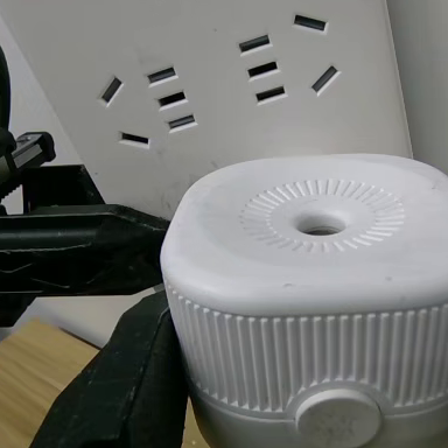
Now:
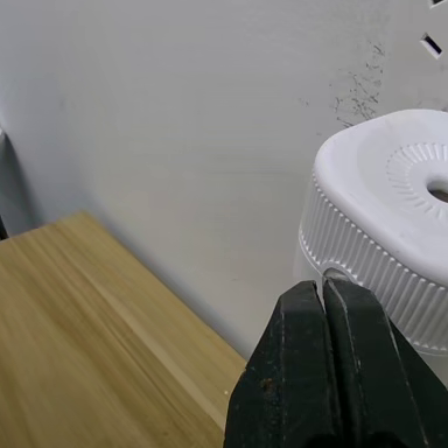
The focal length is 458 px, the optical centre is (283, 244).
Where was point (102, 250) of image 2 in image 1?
[58, 348]
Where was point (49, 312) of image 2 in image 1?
[19, 426]
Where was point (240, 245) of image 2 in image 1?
hidden
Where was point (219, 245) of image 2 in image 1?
hidden
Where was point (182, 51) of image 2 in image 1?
hidden
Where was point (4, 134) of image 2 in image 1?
out of view
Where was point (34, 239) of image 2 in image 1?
out of view
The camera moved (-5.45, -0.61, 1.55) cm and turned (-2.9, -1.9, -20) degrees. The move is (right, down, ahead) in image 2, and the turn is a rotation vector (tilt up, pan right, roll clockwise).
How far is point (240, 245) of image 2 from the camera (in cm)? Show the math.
Match in image 1: hidden, so can't triangulate
Estimated depth ≈ 32.8 cm
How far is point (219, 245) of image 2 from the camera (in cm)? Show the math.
Match in image 1: hidden, so can't triangulate
Estimated depth ≈ 35.3 cm
